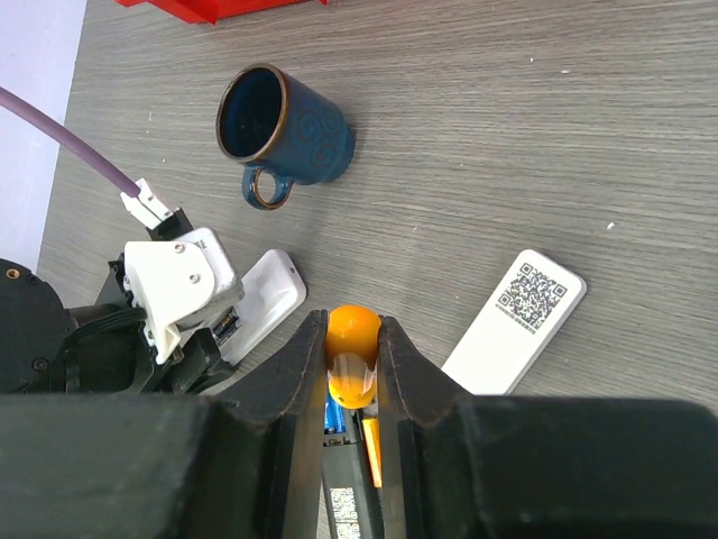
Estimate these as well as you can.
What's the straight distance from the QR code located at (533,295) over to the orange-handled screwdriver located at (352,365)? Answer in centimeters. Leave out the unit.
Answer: 13.1
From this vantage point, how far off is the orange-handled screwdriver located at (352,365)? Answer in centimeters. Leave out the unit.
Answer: 12.8
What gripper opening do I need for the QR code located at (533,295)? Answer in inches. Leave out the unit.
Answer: 1.0
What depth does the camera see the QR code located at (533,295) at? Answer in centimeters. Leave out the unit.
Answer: 22.2
